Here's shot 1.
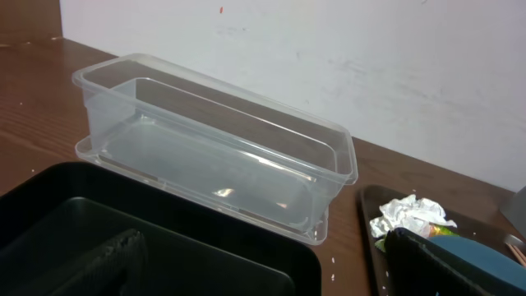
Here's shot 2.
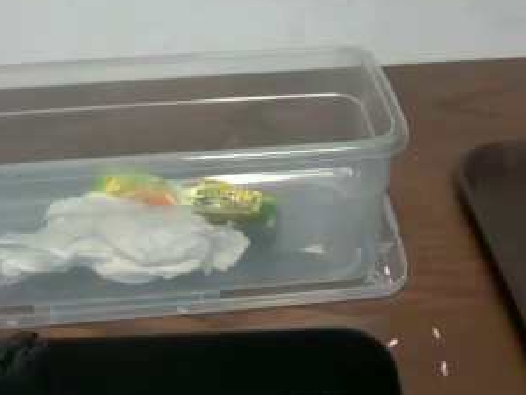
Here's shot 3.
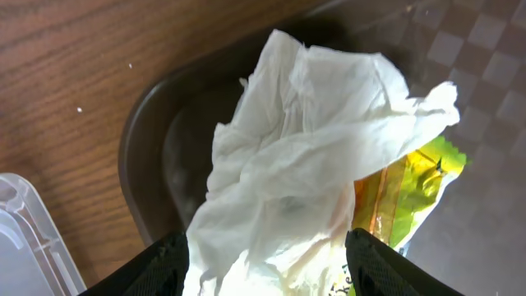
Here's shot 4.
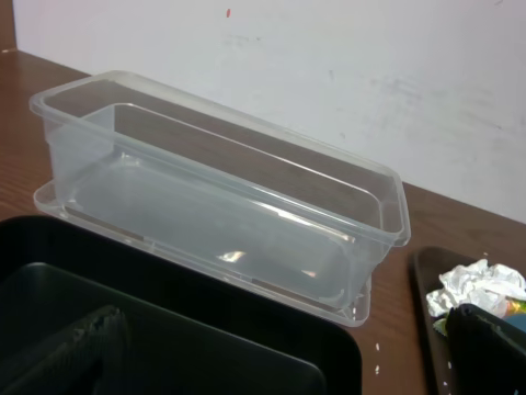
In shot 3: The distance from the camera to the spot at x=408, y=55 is 118 mm.
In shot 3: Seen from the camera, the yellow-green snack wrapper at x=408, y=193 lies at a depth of 100 mm.
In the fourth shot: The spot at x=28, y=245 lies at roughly 276 mm from the camera.
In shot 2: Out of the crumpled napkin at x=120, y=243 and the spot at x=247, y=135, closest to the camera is the crumpled napkin at x=120, y=243.
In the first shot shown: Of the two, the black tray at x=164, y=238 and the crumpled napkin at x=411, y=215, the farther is the crumpled napkin.
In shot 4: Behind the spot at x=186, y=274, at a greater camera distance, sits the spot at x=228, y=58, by 300 mm.
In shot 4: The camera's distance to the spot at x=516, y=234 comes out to 555 mm.
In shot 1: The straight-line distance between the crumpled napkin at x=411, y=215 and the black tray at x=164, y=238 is 325 mm.
